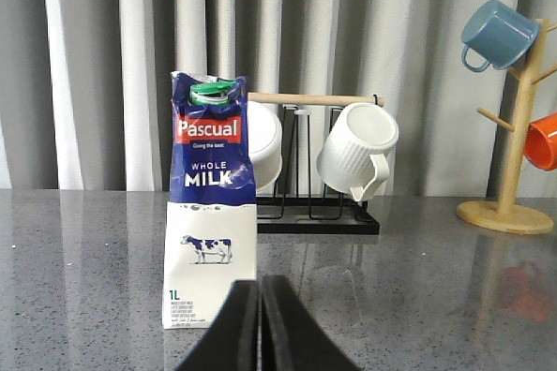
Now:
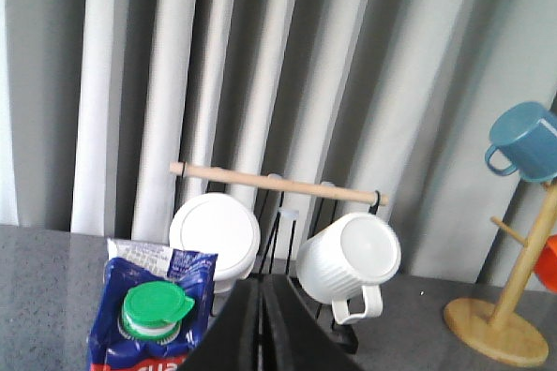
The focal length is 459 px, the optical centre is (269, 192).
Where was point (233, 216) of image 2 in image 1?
[258, 113]
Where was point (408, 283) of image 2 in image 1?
[423, 200]
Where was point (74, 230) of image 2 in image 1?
[129, 189]
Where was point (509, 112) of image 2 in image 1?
[474, 16]
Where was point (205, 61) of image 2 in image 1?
[219, 21]
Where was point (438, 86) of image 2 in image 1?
[417, 22]
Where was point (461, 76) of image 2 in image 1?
[436, 10]
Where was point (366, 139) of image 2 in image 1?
[363, 75]
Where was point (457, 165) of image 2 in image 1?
[446, 87]
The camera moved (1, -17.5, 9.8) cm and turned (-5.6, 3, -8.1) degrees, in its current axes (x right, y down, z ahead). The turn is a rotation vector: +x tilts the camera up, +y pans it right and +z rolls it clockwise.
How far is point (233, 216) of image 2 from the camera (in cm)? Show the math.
Same point in image 1: (258, 113)
Lens distortion: small
Without the rotation = (258, 113) rotated by (5.6, -3, 8.1) degrees = (248, 63)
Shift in y = 63 − 216 = -153 px
Pixels from centre = 63 − 192 = -129 px
Depth = (focal length × move down − pixels from centre × move ahead) ÷ shift = (459 × (-17.5) − (-129) × 9.8) ÷ (-153) = (-8032.5 − (-1264.2)) ÷ (-153) = -6768.3 ÷ (-153) = 44.2 cm
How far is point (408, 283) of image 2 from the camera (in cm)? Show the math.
Same point in image 1: (423, 200)
Lens distortion: small
Without the rotation = (423, 200) rotated by (5.6, -3, 8.1) degrees = (397, 175)
Shift in y = 175 − 283 = -108 px
Pixels from centre = 175 − 192 = -17 px
Depth = (focal length × move down − pixels from centre × move ahead) ÷ shift = (459 × (-17.5) − (-17) × 9.8) ÷ (-108) = (-8032.5 − (-166.6)) ÷ (-108) = -7865.9 ÷ (-108) = 72.8 cm
